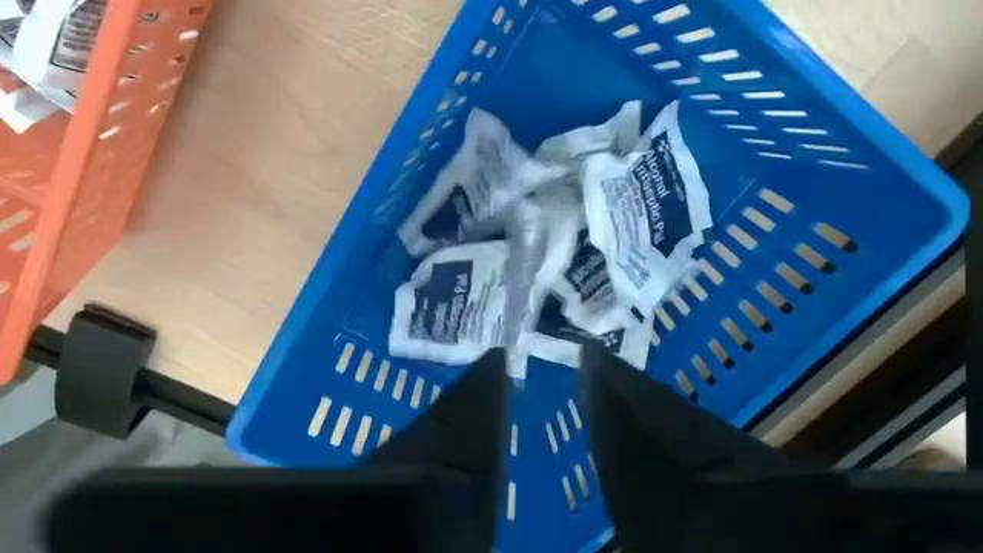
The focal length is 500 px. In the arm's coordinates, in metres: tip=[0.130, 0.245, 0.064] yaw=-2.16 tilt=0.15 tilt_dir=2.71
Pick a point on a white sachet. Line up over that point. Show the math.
White sachet: pixel (489, 175)
Going straight down, the gripper lands at: (527, 275)
Offset right in the image ≈ -0.011 m
Offset up in the image ≈ 0.024 m
Image right, in the arm's axes = (cos(yaw), sin(yaw)) = (cos(-2.16), sin(-2.16)) = (-0.556, -0.831)
Image up, in the arm's axes = (-sin(yaw), cos(yaw)) = (0.831, -0.556)
Move = offset right · image right + offset up · image up = -0.011 · (-0.556, -0.831) + 0.024 · (0.831, -0.556) = (0.026, -0.004) m
Goal = tip + move = (0.130, 0.245) + (0.026, -0.004) = (0.156, 0.241) m
Length of the move = √(0.026² + (-0.004)²) = 0.026 m
Already lined up (within 0.02 m)? 0.026 ≥ 0.02, so no
